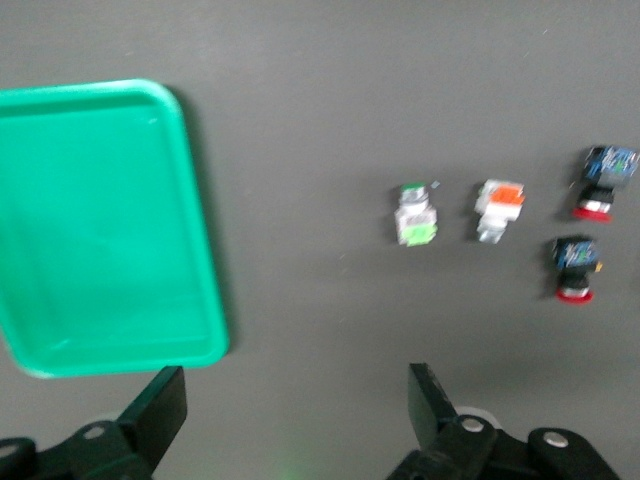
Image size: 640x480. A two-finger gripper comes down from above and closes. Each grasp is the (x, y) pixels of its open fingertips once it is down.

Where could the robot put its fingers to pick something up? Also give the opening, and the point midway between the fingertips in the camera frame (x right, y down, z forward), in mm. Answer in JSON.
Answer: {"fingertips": [[457, 202], [527, 212]], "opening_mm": 81, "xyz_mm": [189, -41, 429]}

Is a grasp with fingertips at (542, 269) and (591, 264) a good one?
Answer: Yes

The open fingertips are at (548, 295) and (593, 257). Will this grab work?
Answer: Yes

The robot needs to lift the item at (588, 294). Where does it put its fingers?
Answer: [[541, 250], [593, 287]]

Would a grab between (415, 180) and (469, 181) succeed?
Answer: No

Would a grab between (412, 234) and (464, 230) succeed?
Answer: No

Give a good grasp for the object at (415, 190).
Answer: [[386, 212], [439, 211]]

